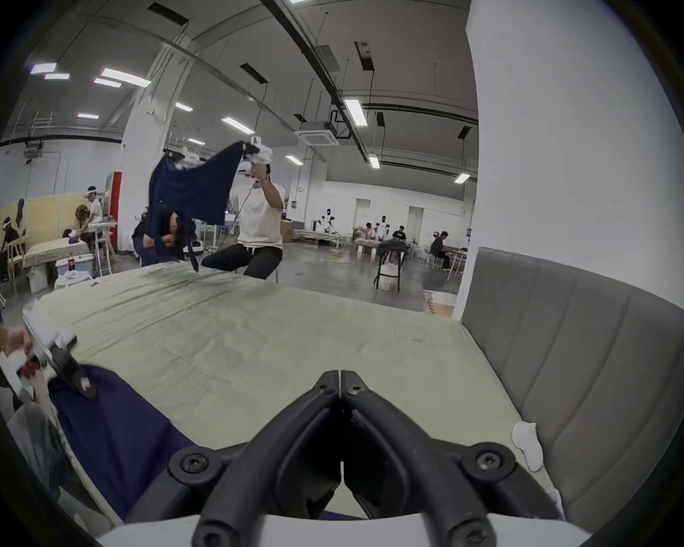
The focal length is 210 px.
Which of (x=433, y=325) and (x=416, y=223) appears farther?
(x=416, y=223)

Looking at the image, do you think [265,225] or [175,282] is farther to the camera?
[265,225]

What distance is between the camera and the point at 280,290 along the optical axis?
1.04 metres

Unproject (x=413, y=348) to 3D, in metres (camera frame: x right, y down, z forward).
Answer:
(0.239, 0.251, 0.661)

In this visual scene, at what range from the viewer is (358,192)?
8.52 metres

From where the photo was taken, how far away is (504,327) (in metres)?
0.55

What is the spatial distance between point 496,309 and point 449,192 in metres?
9.02

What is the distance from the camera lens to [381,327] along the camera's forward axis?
79.9 cm

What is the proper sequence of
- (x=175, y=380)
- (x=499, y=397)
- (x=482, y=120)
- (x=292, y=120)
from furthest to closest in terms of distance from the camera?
(x=292, y=120) > (x=482, y=120) > (x=499, y=397) > (x=175, y=380)

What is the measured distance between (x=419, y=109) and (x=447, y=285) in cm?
393.2

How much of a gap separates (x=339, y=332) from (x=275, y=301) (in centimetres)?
34.5

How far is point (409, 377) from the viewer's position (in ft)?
1.66

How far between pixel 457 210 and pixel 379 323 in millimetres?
8862

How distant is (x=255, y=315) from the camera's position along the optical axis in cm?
72.9

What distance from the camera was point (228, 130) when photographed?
7.69m

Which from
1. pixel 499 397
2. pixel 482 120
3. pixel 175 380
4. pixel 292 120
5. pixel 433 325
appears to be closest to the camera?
pixel 175 380

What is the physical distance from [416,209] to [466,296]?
307.56 inches

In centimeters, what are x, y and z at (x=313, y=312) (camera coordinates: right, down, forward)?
(-11.5, 15.5, 84.4)

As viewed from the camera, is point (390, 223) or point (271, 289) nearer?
point (271, 289)

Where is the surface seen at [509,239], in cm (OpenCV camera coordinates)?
(77.0, -16.3, 78.1)

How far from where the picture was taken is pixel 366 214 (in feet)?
28.13

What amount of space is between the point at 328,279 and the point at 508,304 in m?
2.90

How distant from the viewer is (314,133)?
4975mm
